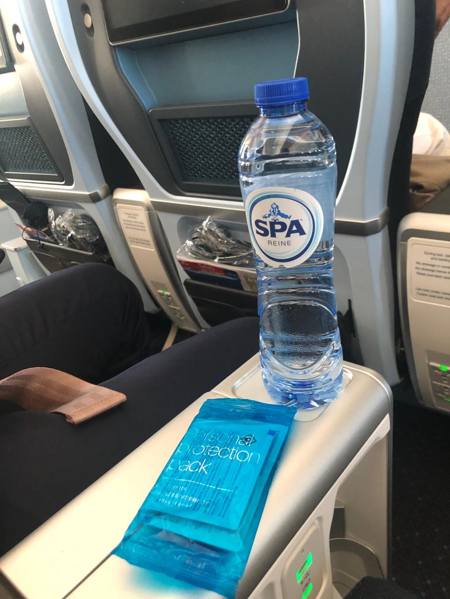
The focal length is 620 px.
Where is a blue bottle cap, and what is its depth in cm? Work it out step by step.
Pixel: (281, 91)
Endpoints: (254, 96), (308, 88)
Span in pixels = √((308 - 254)² + (96 - 88)²) = 55 px
Real span ≈ 2.9 cm
Depth = focal length × real span / span in pixels = 620 × 2.9 / 55 = 32.7 cm
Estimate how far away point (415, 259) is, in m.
0.465
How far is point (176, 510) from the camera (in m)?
0.321
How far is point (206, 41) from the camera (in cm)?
47.2
